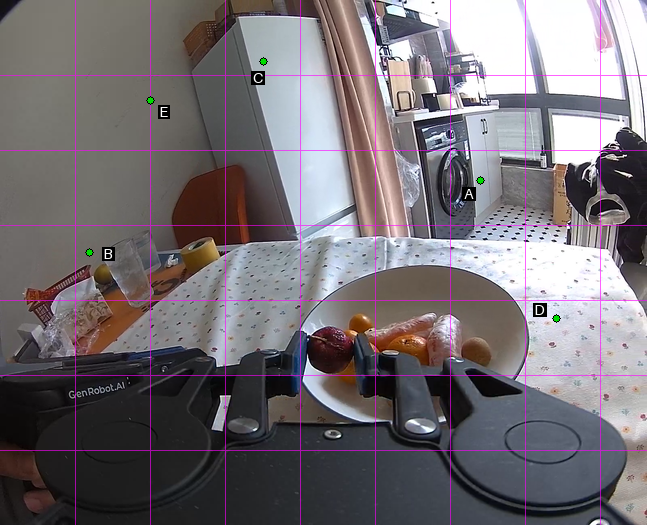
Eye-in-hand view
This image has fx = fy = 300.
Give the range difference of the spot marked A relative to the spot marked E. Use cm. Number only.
96.8
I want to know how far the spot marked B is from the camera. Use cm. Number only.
100.4
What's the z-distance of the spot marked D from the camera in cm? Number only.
24.4
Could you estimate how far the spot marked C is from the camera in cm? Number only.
85.4
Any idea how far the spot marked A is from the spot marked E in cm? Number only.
218.0
